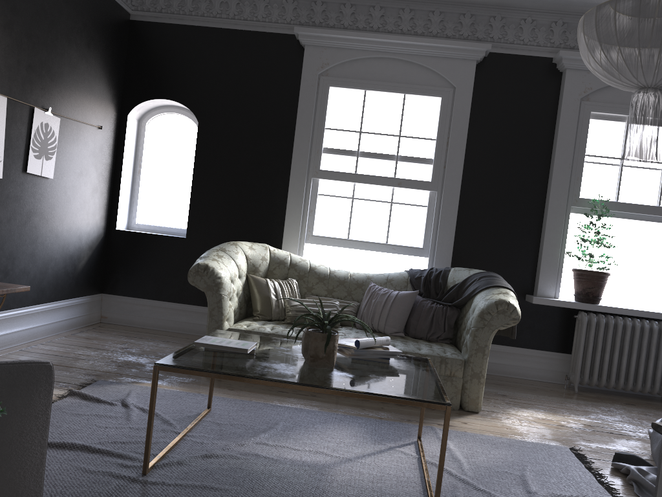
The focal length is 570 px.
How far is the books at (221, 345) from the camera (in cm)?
323.9
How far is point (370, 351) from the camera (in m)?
3.508
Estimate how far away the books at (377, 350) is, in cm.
351.1
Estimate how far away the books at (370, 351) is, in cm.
352.2
